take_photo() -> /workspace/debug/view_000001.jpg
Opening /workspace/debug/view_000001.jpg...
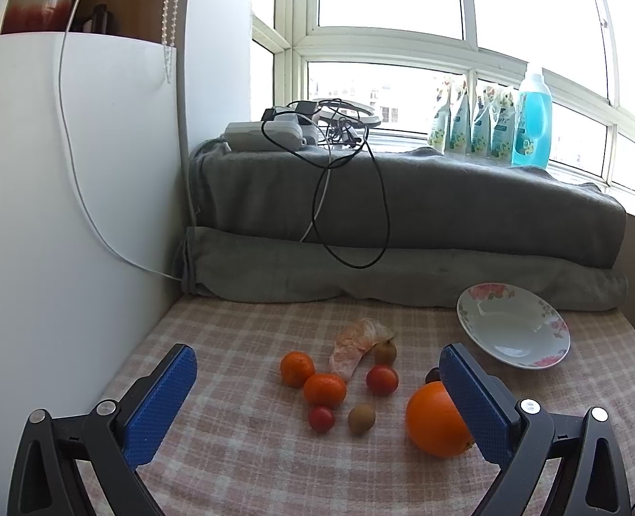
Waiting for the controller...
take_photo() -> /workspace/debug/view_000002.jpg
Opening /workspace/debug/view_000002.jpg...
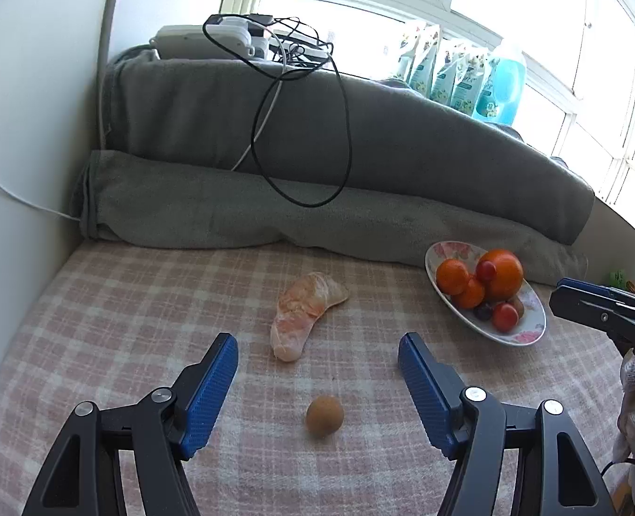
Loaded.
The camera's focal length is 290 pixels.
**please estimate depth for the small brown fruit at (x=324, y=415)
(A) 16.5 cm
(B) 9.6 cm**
(A) 16.5 cm

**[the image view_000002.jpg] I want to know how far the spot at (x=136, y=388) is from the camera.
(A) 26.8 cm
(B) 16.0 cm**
(B) 16.0 cm

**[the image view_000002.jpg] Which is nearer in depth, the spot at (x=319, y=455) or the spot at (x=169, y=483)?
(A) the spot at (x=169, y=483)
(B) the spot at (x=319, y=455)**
(A) the spot at (x=169, y=483)

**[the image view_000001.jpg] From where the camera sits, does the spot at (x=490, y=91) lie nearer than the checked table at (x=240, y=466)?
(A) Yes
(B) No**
(B) No

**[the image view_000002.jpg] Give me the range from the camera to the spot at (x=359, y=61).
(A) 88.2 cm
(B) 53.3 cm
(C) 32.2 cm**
(A) 88.2 cm

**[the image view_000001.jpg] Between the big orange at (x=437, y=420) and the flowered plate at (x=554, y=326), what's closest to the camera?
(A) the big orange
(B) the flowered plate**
(A) the big orange

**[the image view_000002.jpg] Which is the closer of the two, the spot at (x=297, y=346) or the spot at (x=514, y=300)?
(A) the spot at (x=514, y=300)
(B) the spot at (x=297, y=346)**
(B) the spot at (x=297, y=346)

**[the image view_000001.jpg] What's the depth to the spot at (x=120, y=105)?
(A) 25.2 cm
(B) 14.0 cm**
(A) 25.2 cm

